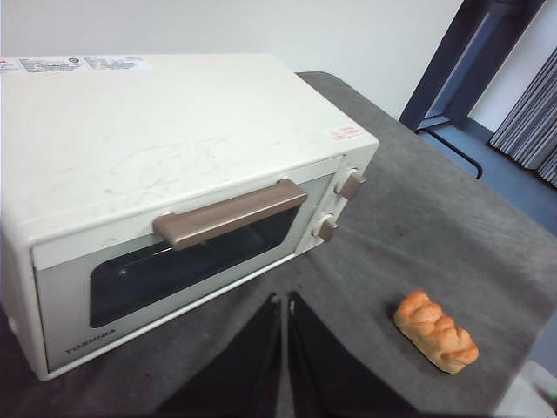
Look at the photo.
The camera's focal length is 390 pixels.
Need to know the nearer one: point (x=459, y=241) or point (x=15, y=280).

point (x=15, y=280)

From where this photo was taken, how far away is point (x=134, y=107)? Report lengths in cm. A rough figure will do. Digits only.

34

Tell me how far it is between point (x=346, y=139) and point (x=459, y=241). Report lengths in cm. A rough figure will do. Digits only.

42

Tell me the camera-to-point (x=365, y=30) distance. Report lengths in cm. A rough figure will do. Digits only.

117

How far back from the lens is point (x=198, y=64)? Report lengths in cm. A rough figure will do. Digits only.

44

